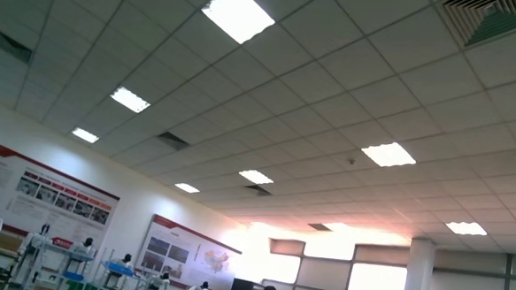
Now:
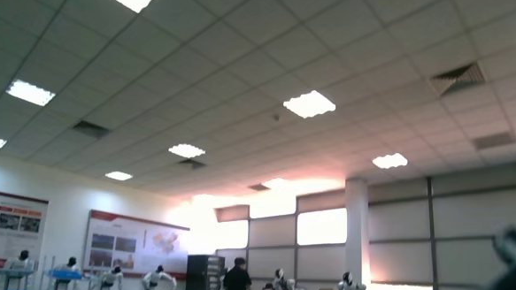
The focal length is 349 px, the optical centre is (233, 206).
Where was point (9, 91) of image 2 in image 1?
[112, 95]
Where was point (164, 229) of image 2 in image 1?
[217, 247]
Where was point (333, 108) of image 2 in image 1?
[413, 162]
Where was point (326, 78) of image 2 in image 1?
[411, 131]
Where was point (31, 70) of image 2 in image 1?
[135, 80]
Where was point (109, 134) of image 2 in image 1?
[187, 148]
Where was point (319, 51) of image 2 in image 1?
[409, 104]
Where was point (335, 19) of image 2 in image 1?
[432, 75]
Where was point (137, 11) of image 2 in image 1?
[240, 42]
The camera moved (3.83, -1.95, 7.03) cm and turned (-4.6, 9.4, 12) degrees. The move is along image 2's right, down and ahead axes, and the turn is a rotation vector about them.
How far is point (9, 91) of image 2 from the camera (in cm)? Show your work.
In image 1: (112, 95)
Lens distortion: small
Without the rotation = (112, 95) rotated by (4.6, -9.4, -12) degrees = (12, 90)
Parallax in x = 12 - 9 = 3 px, too small to triangulate
Estimated depth: about 498.3 cm
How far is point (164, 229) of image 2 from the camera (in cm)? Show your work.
In image 1: (217, 247)
Lens distortion: small
Without the rotation = (217, 247) rotated by (4.6, -9.4, -12) degrees = (166, 228)
Parallax in x = 166 - 164 = 2 px, too small to triangulate
Estimated depth: about 980.0 cm
